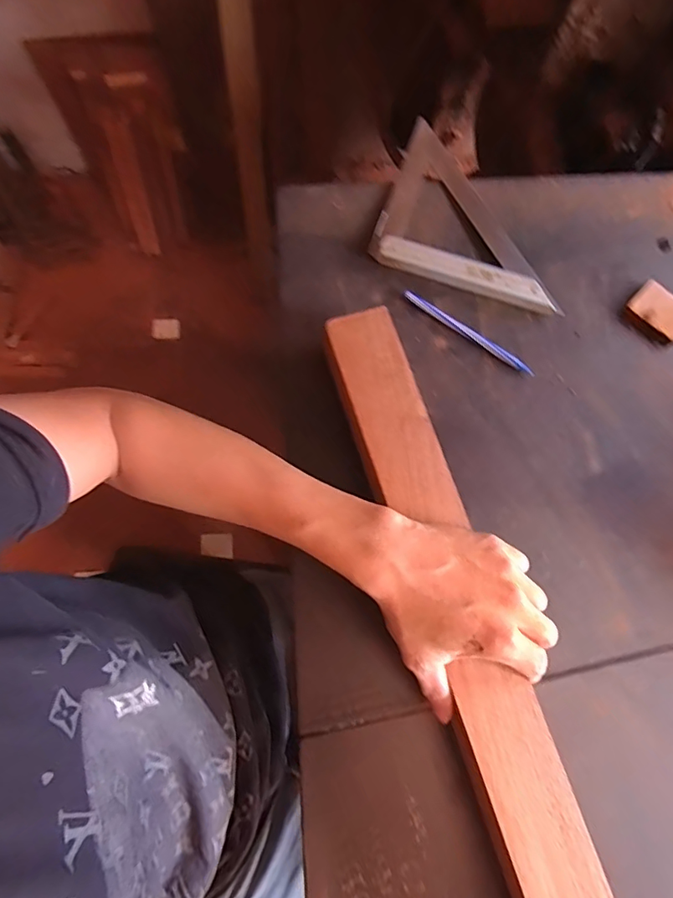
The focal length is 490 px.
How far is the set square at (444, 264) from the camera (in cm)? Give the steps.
Opposite edges: (420, 118), (561, 314)
Physical size across the line of sight ≈ 24.3 cm
Apparent size = √((561 − 420)² + (314 − 118)²) = 241 px
Depth = focal length × physical size ÷ apparent size = 490 × 24.3 ÷ 241 = 49.4 cm
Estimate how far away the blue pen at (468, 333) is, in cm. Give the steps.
Opposite edges: (403, 293), (533, 375)
Physical size across the line of sight ≈ 14.6 cm
Apparent size = √((533 − 403)² + (375 − 293)²) = 154 px
Depth = focal length × physical size ÷ apparent size = 490 × 14.6 ÷ 154 = 46.5 cm
